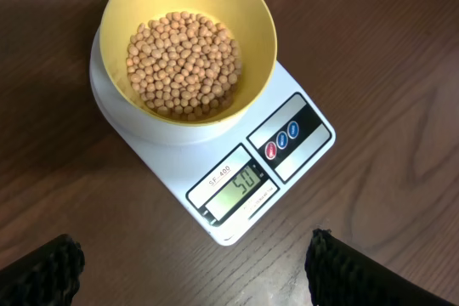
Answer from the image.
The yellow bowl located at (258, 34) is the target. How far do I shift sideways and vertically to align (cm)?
right by 4.7 cm; up by 6.2 cm
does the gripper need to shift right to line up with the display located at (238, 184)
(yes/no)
yes
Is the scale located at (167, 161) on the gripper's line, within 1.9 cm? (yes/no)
no
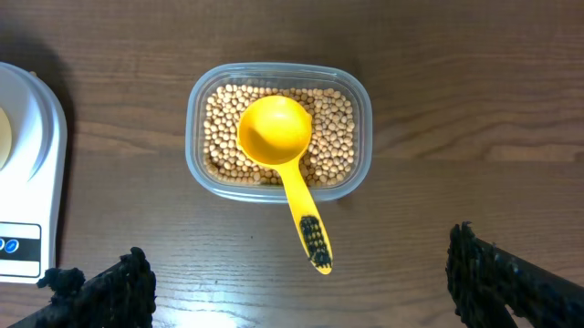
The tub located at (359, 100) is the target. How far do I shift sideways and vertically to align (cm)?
right by 6.1 cm; up by 1.2 cm
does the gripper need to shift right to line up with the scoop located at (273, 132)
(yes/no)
no
